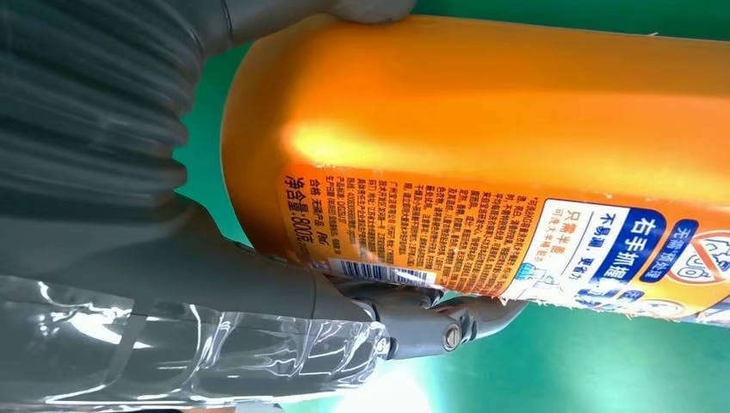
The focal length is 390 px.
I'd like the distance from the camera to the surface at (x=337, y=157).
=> ~9.4 cm
